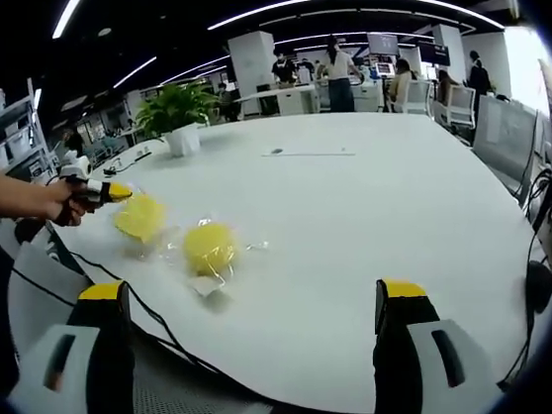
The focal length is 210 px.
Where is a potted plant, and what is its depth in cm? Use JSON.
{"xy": [175, 117], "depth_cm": 77.5}
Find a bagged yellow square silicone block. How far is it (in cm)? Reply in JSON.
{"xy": [140, 218], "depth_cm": 35.5}
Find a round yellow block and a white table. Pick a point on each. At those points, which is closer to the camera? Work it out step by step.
Round yellow block: at (209, 248), depth ≈ 28.2 cm
White table: at (360, 216), depth ≈ 32.2 cm
Comparison: 28.2 < 32.2
Closer: round yellow block
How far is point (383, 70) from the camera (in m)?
2.307
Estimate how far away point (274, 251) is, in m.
0.302
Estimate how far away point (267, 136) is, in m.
0.913
